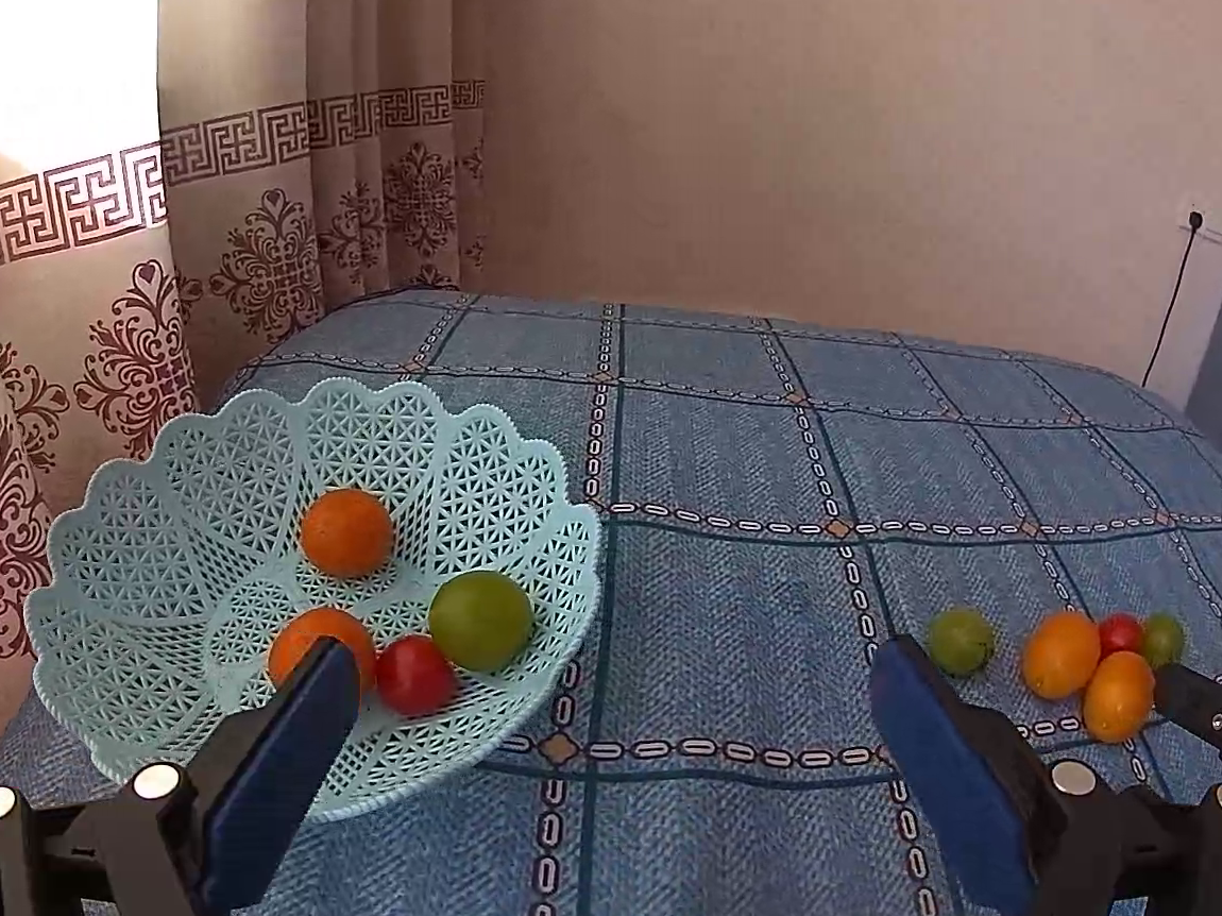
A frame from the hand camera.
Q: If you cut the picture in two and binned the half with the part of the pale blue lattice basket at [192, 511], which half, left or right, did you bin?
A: left
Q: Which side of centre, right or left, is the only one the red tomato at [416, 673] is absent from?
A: right
